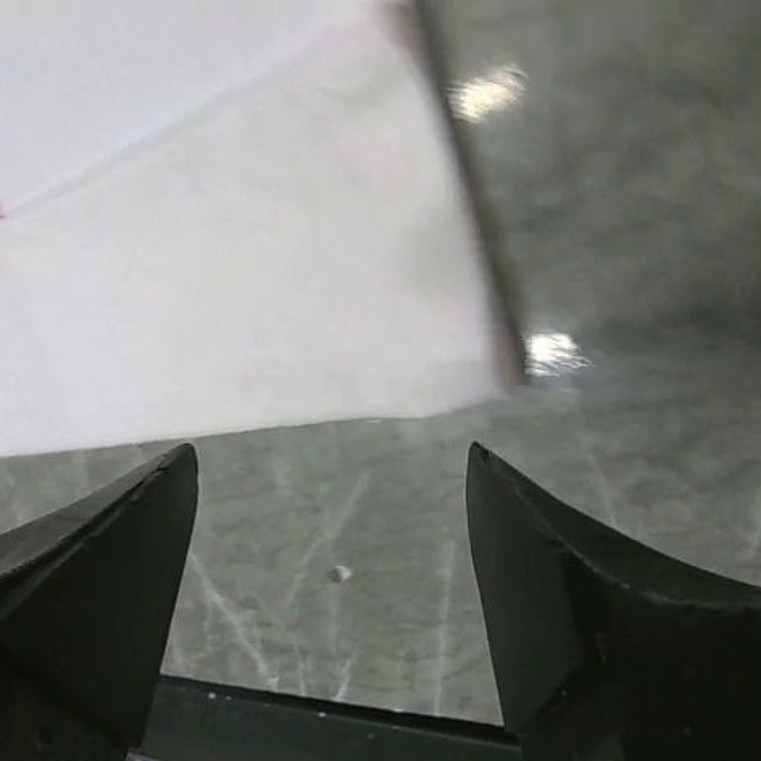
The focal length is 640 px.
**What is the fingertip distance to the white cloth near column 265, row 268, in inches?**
4.0 inches.

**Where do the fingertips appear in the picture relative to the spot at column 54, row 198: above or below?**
Below.

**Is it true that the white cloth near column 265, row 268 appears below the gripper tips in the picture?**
No.

